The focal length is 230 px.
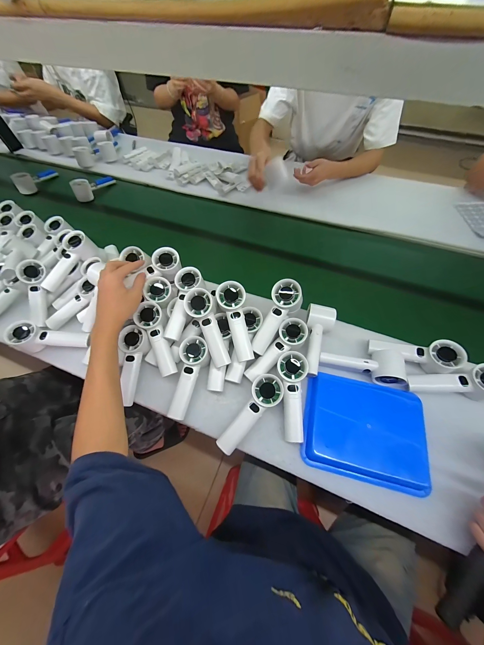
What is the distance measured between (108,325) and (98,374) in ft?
0.28

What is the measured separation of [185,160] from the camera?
2.969 feet

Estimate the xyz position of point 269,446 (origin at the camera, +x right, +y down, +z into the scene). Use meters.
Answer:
(0.051, 0.227, 0.427)

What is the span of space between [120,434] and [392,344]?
52.3 cm

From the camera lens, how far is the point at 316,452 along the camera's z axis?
418 mm

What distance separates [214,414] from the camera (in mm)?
460

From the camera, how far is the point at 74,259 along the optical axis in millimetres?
572

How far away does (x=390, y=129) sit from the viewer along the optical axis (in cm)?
80.0

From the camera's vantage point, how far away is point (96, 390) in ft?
1.17

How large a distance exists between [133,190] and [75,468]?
0.90 meters

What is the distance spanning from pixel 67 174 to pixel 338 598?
142.3cm

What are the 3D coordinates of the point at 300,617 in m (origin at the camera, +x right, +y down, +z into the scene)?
(0.063, 0.321, 0.253)

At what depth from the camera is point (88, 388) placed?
0.36m

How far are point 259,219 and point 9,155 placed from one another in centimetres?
114.0

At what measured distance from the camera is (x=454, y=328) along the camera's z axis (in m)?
0.71

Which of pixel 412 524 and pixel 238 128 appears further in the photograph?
pixel 238 128

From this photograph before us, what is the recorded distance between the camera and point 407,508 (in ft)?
1.25

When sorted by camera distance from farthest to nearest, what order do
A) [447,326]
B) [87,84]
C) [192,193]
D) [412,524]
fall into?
1. [87,84]
2. [192,193]
3. [447,326]
4. [412,524]

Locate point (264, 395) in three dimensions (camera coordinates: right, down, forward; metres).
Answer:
(0.041, 0.134, 0.426)

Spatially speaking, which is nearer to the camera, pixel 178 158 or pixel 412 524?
pixel 412 524

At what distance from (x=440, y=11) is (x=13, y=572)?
126.7 cm

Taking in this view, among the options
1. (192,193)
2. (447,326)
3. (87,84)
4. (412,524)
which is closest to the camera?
(412,524)

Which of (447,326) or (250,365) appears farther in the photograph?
(447,326)
